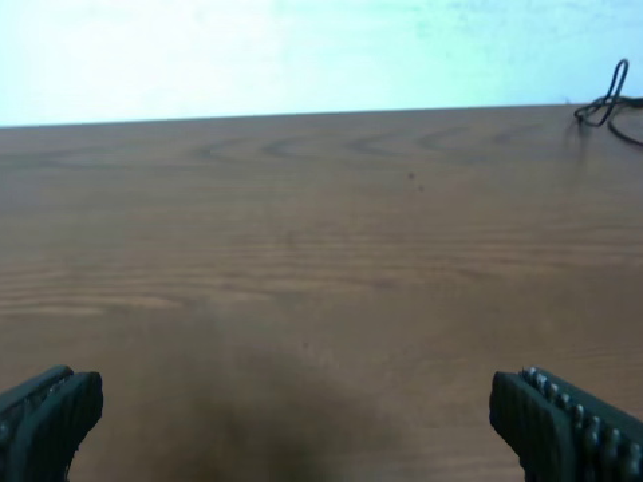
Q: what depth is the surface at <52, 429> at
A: I'd say 7.9 cm.
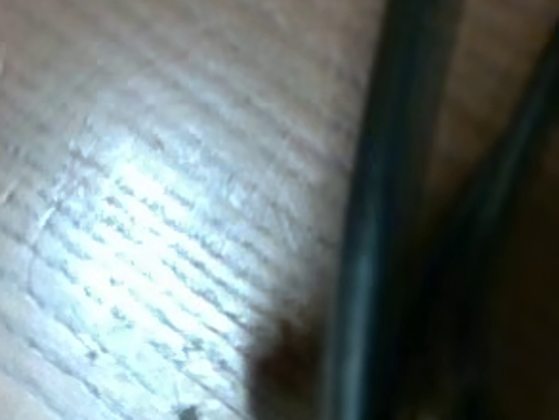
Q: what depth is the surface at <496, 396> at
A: I'd say 9.4 cm.
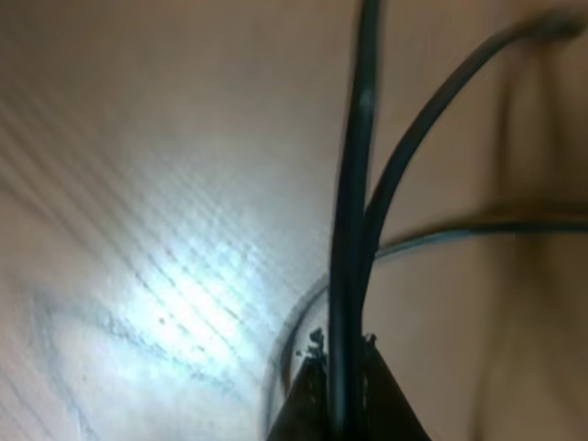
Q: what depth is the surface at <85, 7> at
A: I'd say 19.9 cm.
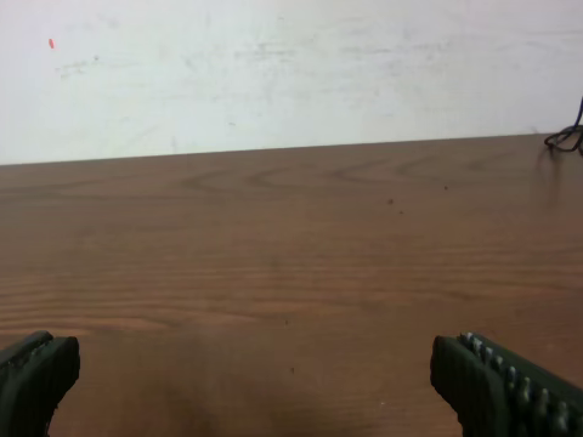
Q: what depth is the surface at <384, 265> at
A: I'd say 38.7 cm.
